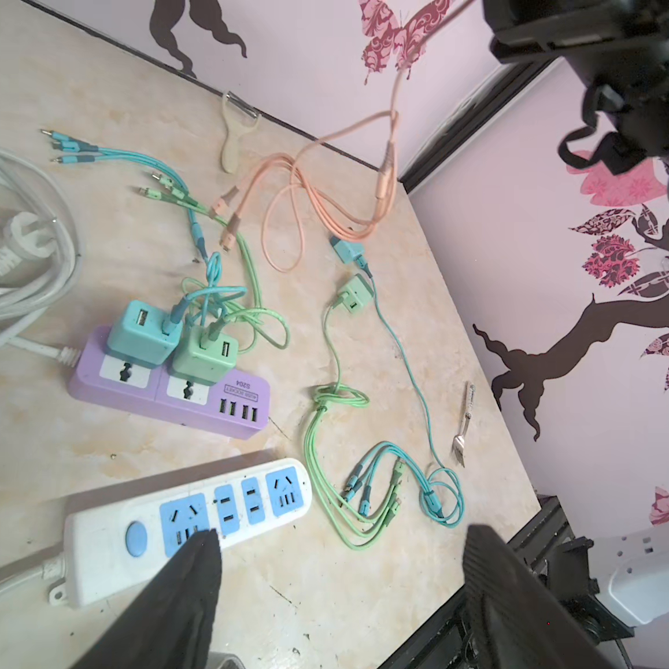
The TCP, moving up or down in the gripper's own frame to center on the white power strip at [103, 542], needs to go 5.4 in down.
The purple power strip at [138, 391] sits 11.8 in from the camera.
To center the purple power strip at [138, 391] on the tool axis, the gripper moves 6.0 in left and 3.4 in down.
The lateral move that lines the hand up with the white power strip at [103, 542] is 5.9 in left.
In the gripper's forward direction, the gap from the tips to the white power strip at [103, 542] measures 4.1 in.
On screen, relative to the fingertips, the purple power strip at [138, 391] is higher.
